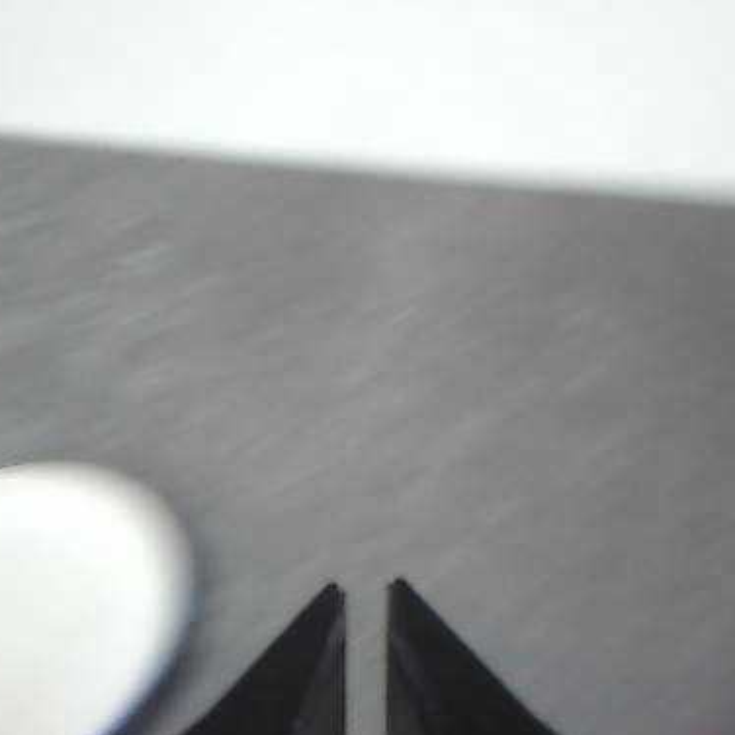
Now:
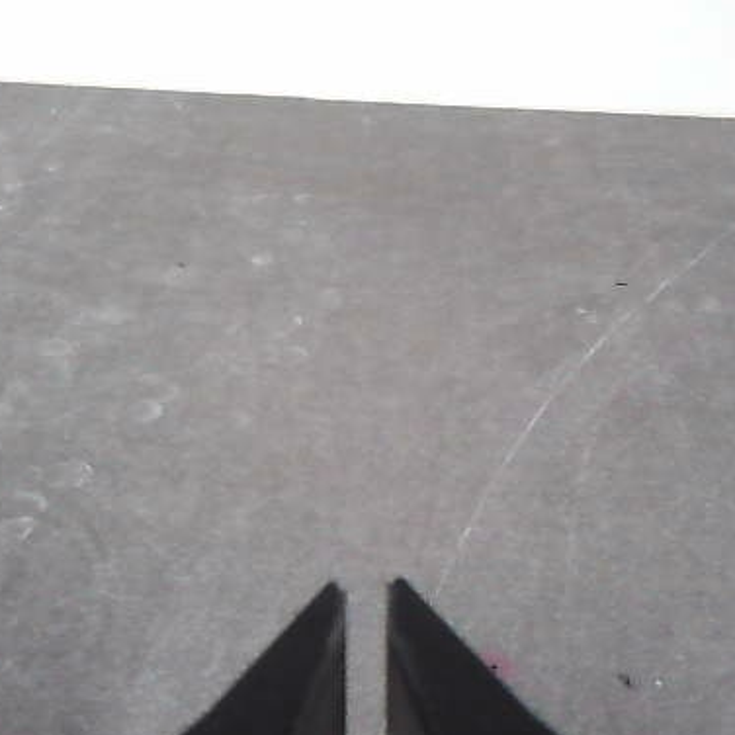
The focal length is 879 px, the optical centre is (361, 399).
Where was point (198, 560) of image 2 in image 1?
[537, 628]
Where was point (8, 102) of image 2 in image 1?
[403, 201]
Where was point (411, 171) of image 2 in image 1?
[720, 289]
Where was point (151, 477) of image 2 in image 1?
[509, 564]
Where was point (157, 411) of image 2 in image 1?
[513, 512]
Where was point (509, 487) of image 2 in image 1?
out of view
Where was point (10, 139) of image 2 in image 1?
[407, 244]
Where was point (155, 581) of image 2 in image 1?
[512, 638]
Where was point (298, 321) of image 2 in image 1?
[612, 444]
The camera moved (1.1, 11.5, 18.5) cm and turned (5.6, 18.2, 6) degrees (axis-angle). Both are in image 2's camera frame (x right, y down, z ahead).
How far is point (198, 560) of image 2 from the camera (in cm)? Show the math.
Same point in image 1: (537, 628)
Lens distortion: small
Corrected for the turn = (537, 628) rotated by (-5.6, -18.2, -6) degrees = (284, 713)
Disparity in y = 713 - 560 = 153 px
Pixels from centre = 713 - 399 = 314 px
Depth = (focal length * move down - pixels from centre * move ahead) / disparity = (879 * 11.5 - 314 * 18.5) / 153 = (10108.5 - 5809) / 153 = 4299.5 / 153 = 28.1 cm
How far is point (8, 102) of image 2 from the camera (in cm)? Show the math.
Same point in image 1: (403, 201)
Lens distortion: small
Corrected for the turn = (403, 201) rotated by (-5.6, -18.2, -6) degrees = (103, 296)
Disparity in y = 296 - 102 = 194 px
Pixels from centre = 296 - 399 = -103 px
Depth = (focal length * move down - pixels from centre * move ahead) / disparity = (879 * 11.5 - (-103) * 18.5) / 194 = (10108.5 - (-1905.5)) / 194 = 12014 / 194 = 61.9 cm
